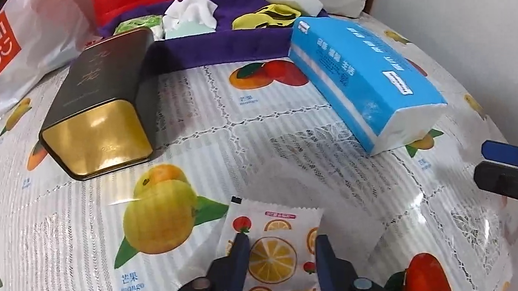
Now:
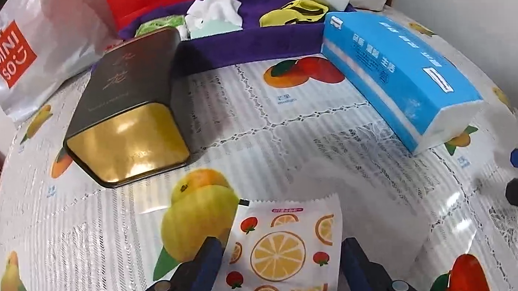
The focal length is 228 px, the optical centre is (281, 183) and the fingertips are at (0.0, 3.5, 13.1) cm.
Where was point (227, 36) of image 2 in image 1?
[199, 38]
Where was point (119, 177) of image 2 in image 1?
[88, 170]
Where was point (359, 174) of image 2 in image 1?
[313, 173]
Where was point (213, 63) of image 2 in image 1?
[183, 64]
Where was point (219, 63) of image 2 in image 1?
[189, 64]
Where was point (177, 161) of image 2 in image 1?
[141, 156]
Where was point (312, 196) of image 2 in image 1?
[264, 193]
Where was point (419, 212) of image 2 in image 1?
[372, 210]
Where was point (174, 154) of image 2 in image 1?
[139, 149]
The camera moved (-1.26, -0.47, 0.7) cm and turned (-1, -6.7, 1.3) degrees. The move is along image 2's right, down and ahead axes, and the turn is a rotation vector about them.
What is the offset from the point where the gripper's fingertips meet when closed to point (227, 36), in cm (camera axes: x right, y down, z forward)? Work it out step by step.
In image 1: (199, 38)
Lens distortion: too large to triangulate
Depth by eye ≈ 18.5 cm
Right of the camera ≈ -5.2 cm
Down from the camera ≈ -14.3 cm
Offset = (right, down, depth) - fingertips = (-5.2, -14.3, 18.5) - (0.0, 3.5, 13.1) = (-5.2, -17.8, 5.4) cm
Between the fingers? no
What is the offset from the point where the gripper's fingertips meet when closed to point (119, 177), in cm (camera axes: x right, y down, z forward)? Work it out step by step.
In image 1: (88, 170)
Lens distortion: too large to triangulate
Depth by eye ≈ 13.6 cm
Right of the camera ≈ -11.8 cm
Down from the camera ≈ -0.4 cm
Offset = (right, down, depth) - fingertips = (-11.8, -0.4, 13.6) - (0.0, 3.5, 13.1) = (-11.8, -3.9, 0.5) cm
Between the fingers? no
